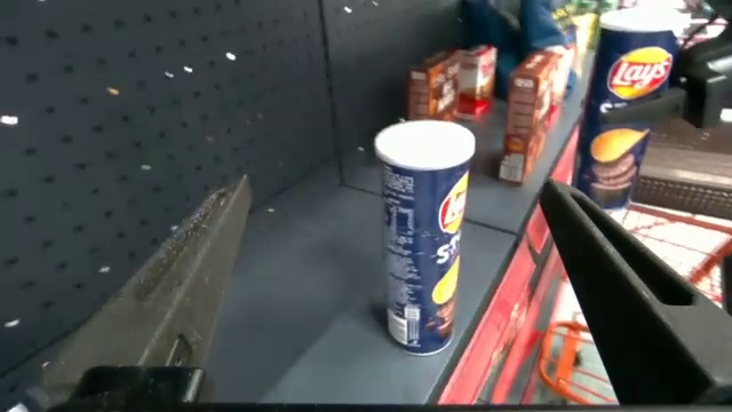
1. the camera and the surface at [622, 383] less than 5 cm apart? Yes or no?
no
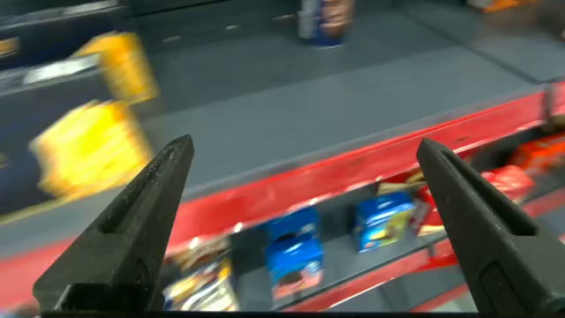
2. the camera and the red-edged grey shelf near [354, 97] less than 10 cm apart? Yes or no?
no
